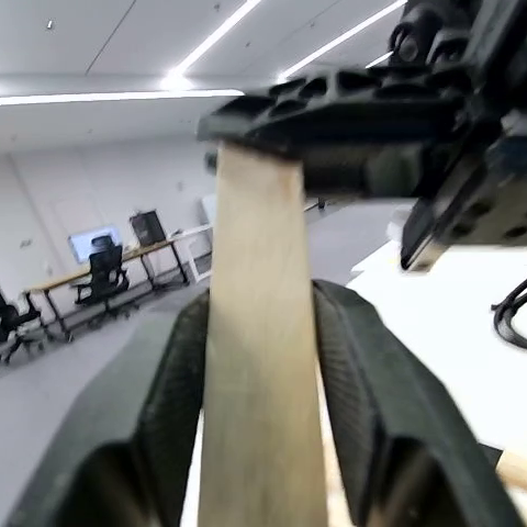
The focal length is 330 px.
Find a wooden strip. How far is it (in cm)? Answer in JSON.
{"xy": [262, 472], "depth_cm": 7.2}
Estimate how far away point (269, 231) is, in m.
0.098
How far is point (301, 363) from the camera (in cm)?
8.0
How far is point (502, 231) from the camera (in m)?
0.116
